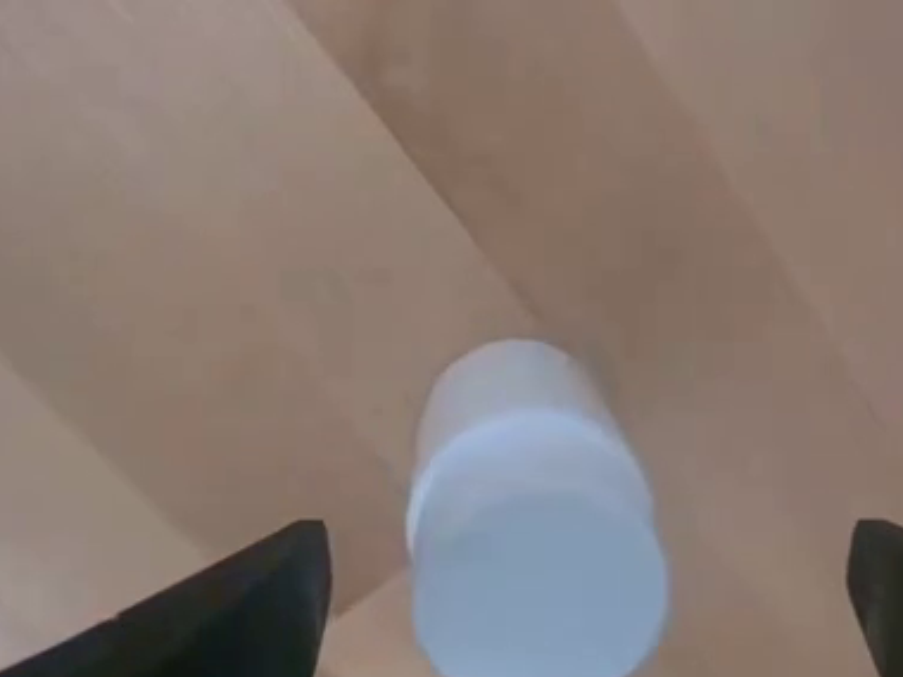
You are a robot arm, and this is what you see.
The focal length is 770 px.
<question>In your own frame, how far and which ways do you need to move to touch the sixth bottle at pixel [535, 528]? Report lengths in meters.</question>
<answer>left by 0.007 / up by 0.013 / back by 0.016</answer>
